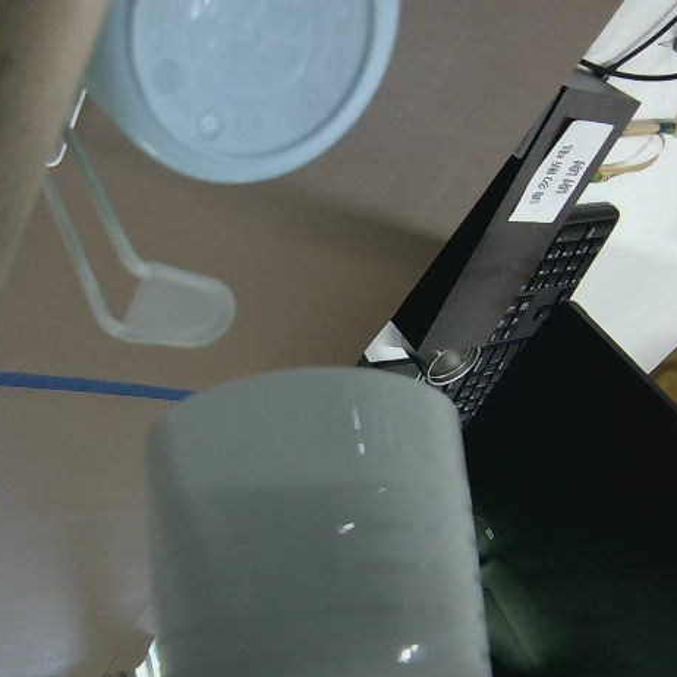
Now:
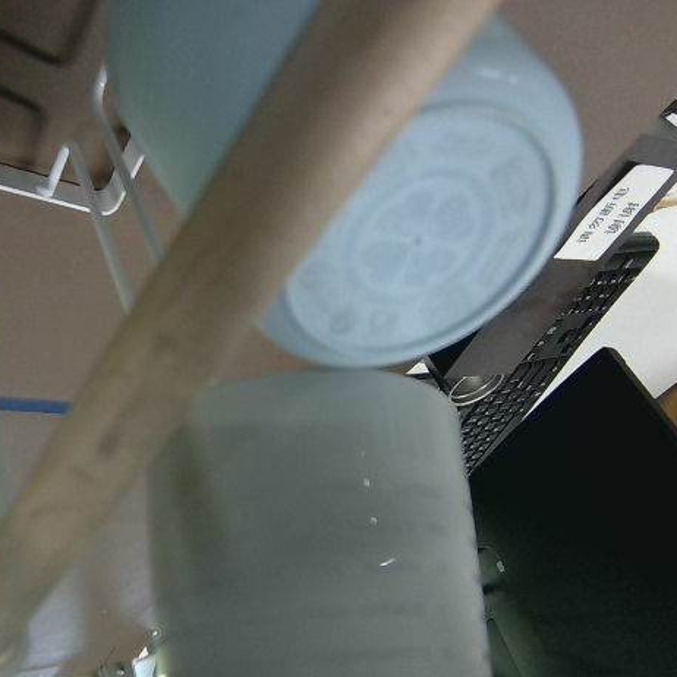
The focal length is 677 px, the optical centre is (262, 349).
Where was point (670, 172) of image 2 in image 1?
[610, 127]
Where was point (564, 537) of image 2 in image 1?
[547, 492]
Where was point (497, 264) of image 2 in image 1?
[343, 65]
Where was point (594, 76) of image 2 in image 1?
[510, 22]
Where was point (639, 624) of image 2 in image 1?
[626, 568]
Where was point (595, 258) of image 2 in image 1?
[551, 220]
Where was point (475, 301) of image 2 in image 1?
[332, 108]
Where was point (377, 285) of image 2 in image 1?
[232, 81]
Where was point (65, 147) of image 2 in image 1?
hidden
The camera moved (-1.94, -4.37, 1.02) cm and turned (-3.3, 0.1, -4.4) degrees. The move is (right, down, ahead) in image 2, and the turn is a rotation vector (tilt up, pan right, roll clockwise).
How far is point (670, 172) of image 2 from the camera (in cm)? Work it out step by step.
In image 1: (610, 127)
Lens distortion: small
Corrected for the turn = (610, 127) rotated by (3.3, -0.1, 4.4) degrees = (633, 111)
Parallax in y = 111 - 172 = -61 px
Pixels from centre = 111 - 349 = -238 px
Depth = (focal length * move down - pixels from centre * move ahead) / parallax = (677 * (-4.37) - (-238) * 1.02) / (-61) = (-2958.49 - (-242.76)) / (-61) = -2715.73 / (-61) = 44.5 cm
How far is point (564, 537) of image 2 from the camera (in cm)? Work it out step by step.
In image 1: (547, 492)
Lens distortion: small
Corrected for the turn = (547, 492) rotated by (3.3, -0.1, 4.4) degrees = (532, 473)
Parallax in y = 473 - 537 = -64 px
Pixels from centre = 473 - 349 = 124 px
Depth = (focal length * move down - pixels from centre * move ahead) / parallax = (677 * (-4.37) - 124 * 1.02) / (-64) = (-2958.49 - 126.48) / (-64) = -3084.97 / (-64) = 48.2 cm
